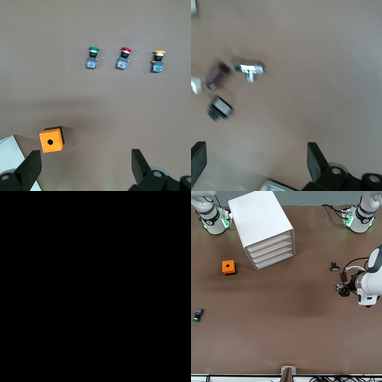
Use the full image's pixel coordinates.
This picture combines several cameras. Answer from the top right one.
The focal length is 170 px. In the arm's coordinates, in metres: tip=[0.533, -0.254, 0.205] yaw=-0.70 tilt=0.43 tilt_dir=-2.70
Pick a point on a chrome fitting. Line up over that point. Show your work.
Chrome fitting: at (249, 68)
Spot straight below the gripper: (281, 69)
Error right in the image ≈ -0.063 m
Error up in the image ≈ 0.006 m
Image right, in the arm's axes = (cos(yaw), sin(yaw)) = (cos(-0.70), sin(-0.70)) = (0.765, -0.644)
Image up, in the arm's axes = (-sin(yaw), cos(yaw)) = (0.644, 0.765)
Move = error right × image right + error up × image up = -0.063 × (0.765, -0.644) + 0.006 × (0.644, 0.765) = (-0.044, 0.045) m
Target = tip + move = (0.533, -0.254) + (-0.044, 0.045) = (0.489, -0.209) m
Length of the move = √((-0.044)² + 0.045²) = 0.063 m
Lined up before moving (within 0.02 m)? 0.063 ≥ 0.02, so no
